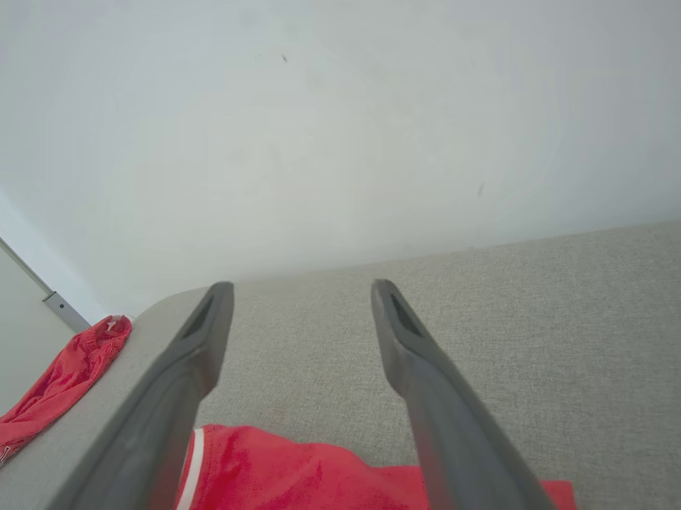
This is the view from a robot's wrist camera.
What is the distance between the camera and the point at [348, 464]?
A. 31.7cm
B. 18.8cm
B
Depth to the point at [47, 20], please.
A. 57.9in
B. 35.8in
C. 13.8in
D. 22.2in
D
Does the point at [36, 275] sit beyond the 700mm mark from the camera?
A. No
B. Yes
B
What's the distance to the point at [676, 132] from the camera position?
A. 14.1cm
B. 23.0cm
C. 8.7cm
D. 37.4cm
D
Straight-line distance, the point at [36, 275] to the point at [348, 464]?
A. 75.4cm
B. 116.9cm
B
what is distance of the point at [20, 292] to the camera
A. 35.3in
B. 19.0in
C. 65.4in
A
